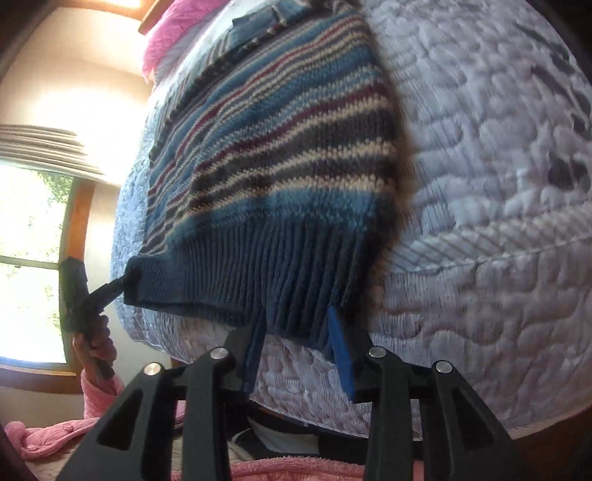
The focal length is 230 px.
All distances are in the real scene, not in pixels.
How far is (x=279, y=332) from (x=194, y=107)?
37.0 cm

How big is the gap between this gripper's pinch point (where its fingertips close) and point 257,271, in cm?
5.6

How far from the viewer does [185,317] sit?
270 mm

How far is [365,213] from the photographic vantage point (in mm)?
105

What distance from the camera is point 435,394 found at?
53mm

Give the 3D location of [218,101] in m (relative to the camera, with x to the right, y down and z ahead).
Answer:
(-0.105, -0.204, 0.244)

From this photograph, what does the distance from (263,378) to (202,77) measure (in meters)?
0.430

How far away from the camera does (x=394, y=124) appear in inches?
3.71

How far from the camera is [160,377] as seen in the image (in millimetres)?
59

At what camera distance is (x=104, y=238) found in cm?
114.3

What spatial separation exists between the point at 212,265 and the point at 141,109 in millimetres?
2222

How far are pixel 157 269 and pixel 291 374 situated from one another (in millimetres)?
261

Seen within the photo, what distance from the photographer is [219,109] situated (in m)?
0.243

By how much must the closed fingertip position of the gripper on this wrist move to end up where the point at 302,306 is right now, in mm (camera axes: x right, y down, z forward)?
(3, -3, 8)

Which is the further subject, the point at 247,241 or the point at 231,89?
the point at 231,89

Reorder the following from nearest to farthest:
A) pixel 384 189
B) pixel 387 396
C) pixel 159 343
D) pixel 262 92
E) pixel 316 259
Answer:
pixel 387 396
pixel 384 189
pixel 316 259
pixel 262 92
pixel 159 343

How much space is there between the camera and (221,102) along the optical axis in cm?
24.2

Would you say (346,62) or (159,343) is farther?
(159,343)

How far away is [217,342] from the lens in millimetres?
219

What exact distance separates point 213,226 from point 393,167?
180 millimetres

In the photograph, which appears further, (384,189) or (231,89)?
(231,89)

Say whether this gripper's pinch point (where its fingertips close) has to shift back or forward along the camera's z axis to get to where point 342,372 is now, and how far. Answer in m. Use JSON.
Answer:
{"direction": "back", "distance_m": 0.052}

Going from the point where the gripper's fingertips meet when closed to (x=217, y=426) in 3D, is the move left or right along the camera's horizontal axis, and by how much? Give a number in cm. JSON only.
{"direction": "left", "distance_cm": 2.2}

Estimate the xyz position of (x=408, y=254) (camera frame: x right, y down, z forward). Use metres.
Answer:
(0.056, 0.001, 0.103)

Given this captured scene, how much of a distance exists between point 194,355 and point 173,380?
24.2 centimetres

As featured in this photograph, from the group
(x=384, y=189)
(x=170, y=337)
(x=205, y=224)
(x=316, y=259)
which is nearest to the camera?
(x=384, y=189)

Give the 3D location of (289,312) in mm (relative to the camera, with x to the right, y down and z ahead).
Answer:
(-5, 38, 143)
